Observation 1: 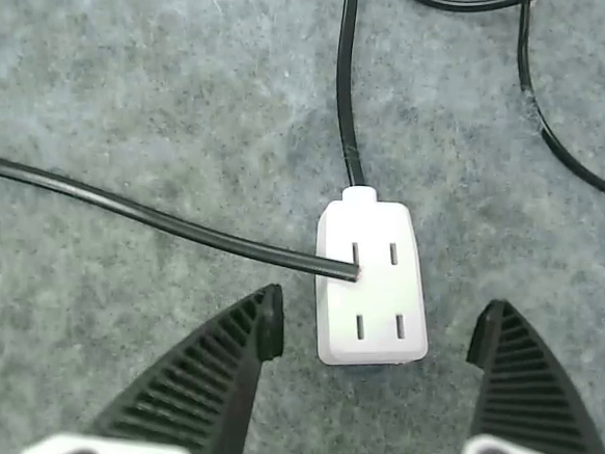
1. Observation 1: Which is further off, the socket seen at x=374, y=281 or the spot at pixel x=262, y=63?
the spot at pixel x=262, y=63
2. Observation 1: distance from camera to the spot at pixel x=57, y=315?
approx. 14.2 cm
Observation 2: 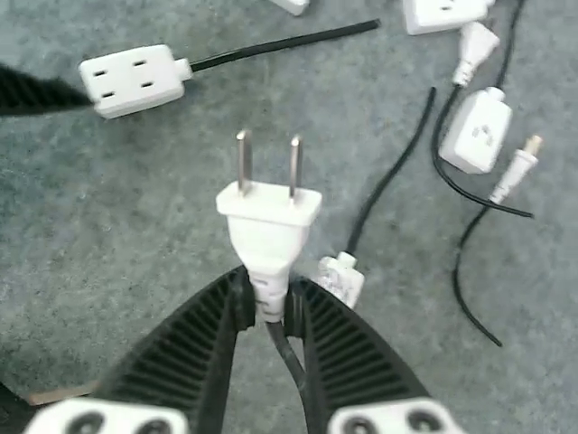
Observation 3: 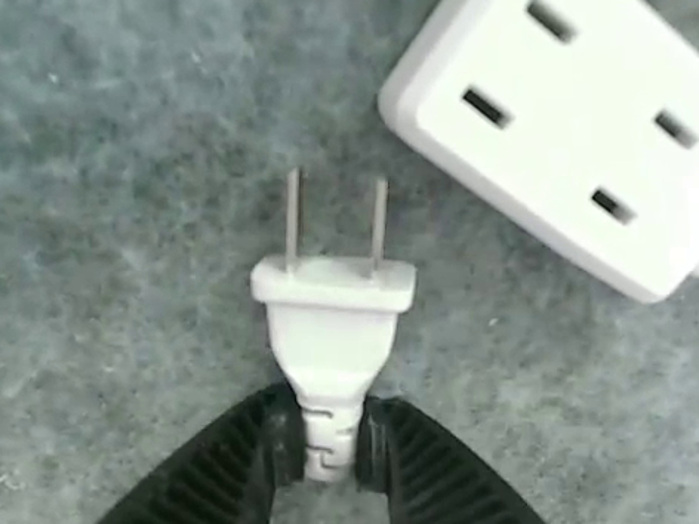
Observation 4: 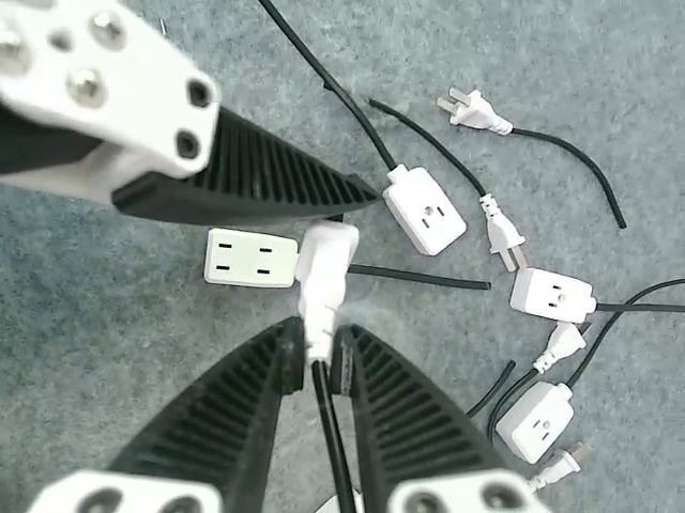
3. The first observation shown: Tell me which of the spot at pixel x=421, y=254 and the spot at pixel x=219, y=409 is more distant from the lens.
the spot at pixel x=421, y=254
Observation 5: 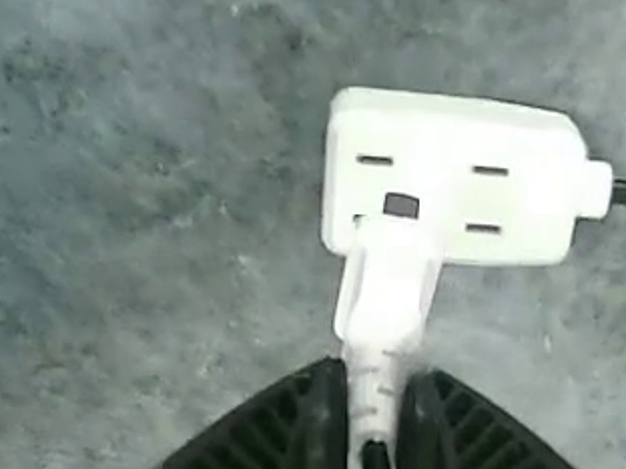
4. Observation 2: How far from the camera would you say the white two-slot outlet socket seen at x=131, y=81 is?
approx. 22.6 cm
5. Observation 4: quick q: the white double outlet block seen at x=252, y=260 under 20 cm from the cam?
no
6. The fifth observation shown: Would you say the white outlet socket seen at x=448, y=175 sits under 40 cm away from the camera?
yes
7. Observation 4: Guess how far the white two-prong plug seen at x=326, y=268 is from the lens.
approx. 14.0 cm
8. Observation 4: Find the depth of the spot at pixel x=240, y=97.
approx. 27.8 cm
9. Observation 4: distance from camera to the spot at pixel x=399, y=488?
approx. 7.6 cm
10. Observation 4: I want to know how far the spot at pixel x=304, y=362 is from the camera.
approx. 12.9 cm
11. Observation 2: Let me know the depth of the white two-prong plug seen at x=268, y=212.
approx. 9.9 cm
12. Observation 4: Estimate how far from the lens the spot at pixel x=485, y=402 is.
approx. 32.8 cm
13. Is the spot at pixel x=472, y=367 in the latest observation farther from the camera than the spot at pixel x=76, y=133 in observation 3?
yes
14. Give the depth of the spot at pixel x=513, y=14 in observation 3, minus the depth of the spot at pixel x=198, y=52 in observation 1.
-8.9 cm
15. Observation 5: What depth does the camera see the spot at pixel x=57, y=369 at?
approx. 22.3 cm
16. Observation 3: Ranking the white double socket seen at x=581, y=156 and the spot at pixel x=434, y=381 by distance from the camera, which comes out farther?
the spot at pixel x=434, y=381
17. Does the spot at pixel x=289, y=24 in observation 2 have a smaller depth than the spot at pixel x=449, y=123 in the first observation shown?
no
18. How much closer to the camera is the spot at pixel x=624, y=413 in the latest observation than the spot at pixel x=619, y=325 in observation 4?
15.0 cm
